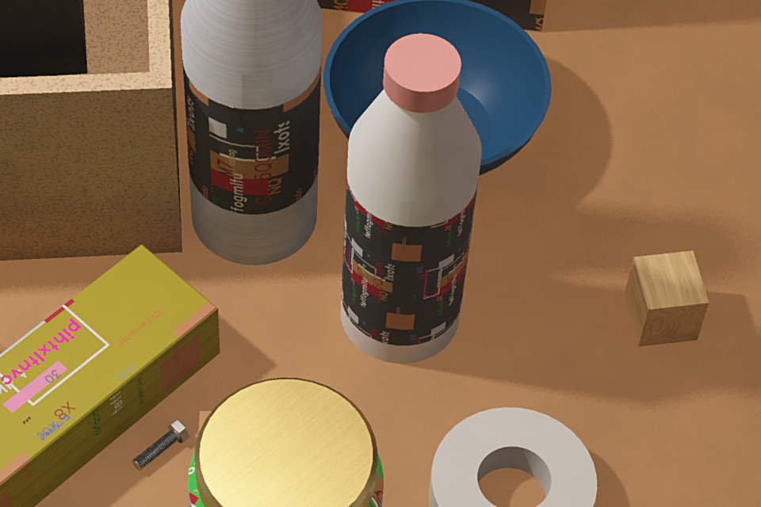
Q1. The block located at (666, 298) or the point at (334, 497), farther from camera? Tell me briefly.
A1. Looks like the block located at (666, 298).

Q2. Tell me the distance from the camera to the bolt located at (162, 444). Round it. Tell me briefly.
A2. 35 inches, roughly.

Q3. Figure out whether the bottle located at (409, 207) or the point at (594, 248) is nearer the camera. Tell me briefly.
A3. Closer: the bottle located at (409, 207)

Q4. is the point at (3, 231) closer than 60 inches to the camera
Answer yes or no.
A4. Yes.

